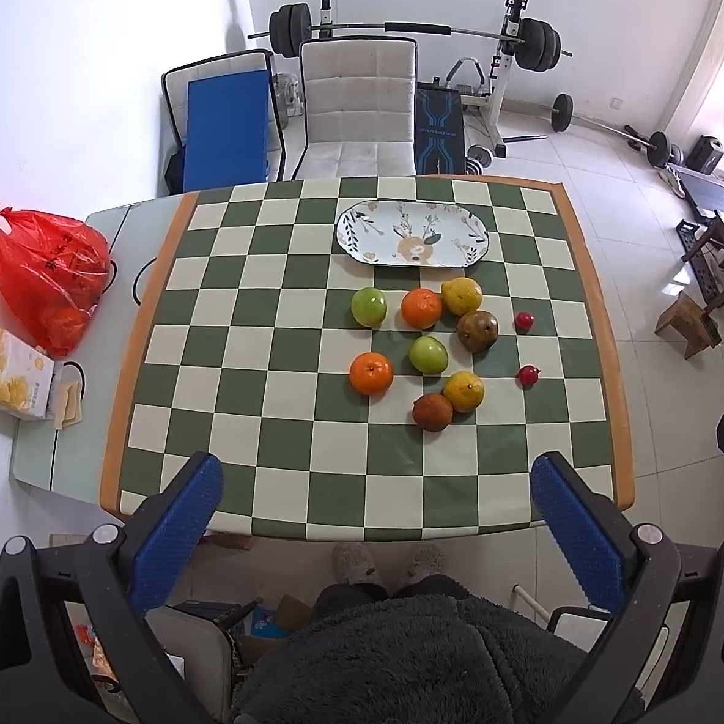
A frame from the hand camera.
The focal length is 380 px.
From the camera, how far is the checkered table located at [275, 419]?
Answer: It's about 53 centimeters away.
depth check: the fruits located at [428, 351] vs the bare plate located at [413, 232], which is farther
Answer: It would be the bare plate.
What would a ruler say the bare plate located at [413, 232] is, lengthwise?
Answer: Estimated 29 centimeters.
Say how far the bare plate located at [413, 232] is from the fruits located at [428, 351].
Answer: Around 26 centimeters.
